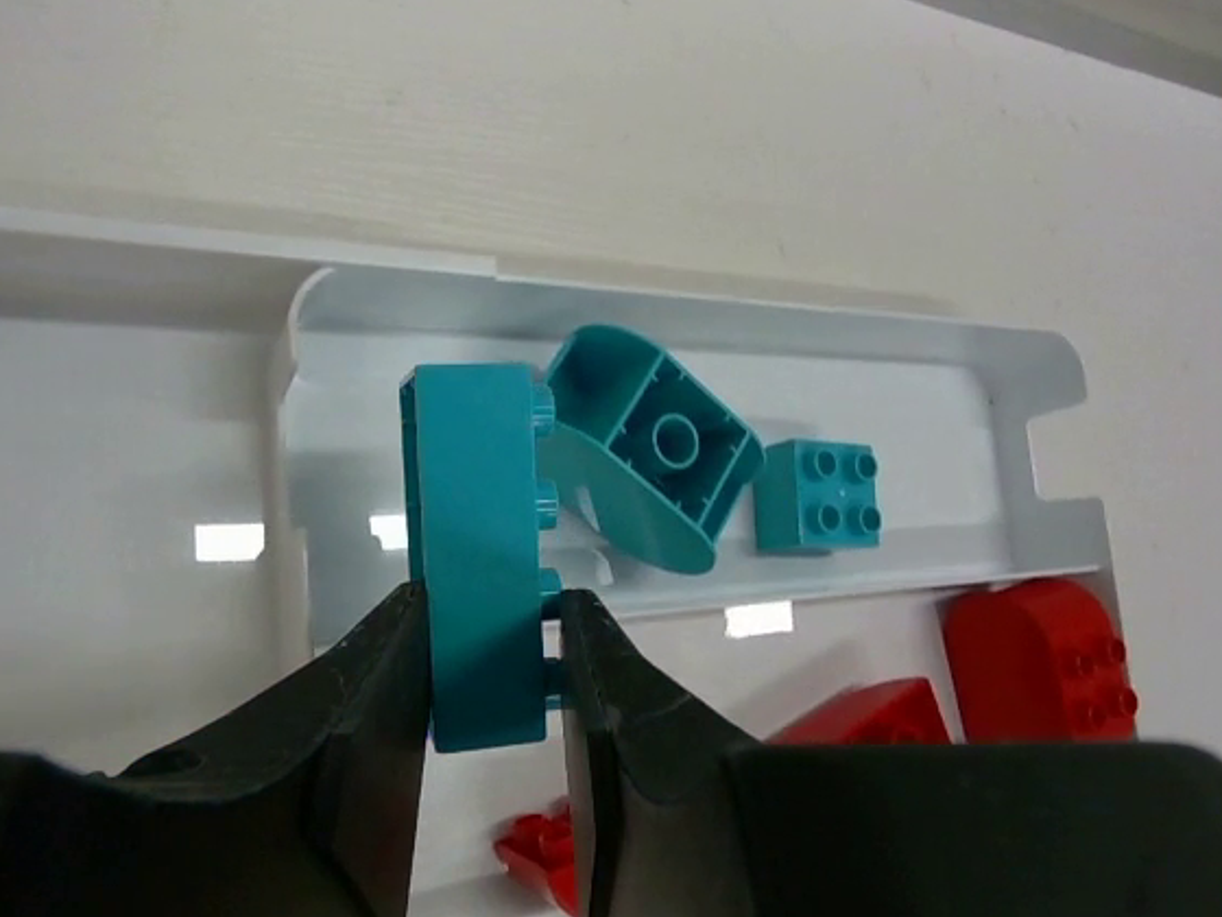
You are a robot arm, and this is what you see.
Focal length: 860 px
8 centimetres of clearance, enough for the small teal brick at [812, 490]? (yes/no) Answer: Yes
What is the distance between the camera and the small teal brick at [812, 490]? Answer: Roughly 24.6 centimetres from the viewpoint.
